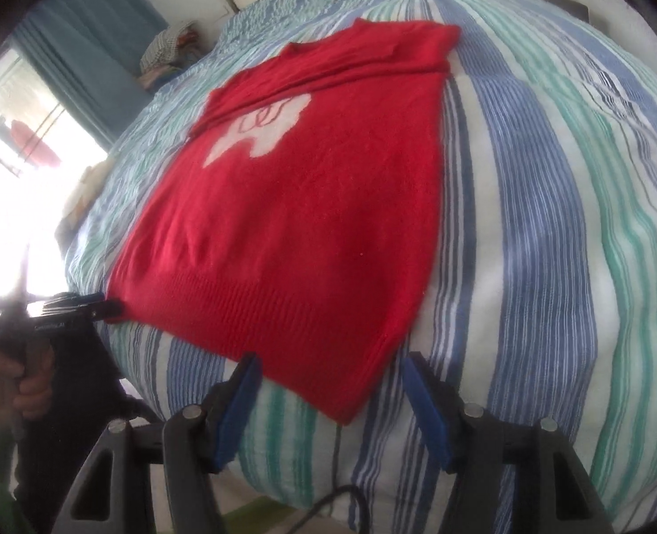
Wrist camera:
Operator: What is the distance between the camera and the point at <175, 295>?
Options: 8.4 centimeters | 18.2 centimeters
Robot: 18.2 centimeters
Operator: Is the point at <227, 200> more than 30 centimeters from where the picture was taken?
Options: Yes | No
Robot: No
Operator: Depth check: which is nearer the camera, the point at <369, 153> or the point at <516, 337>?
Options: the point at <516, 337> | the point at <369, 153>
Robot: the point at <516, 337>
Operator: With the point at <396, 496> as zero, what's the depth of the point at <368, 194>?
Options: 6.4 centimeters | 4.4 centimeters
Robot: 6.4 centimeters
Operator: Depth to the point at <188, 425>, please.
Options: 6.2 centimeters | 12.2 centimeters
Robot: 6.2 centimeters
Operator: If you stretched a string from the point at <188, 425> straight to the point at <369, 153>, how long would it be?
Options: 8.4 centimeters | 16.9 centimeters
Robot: 16.9 centimeters
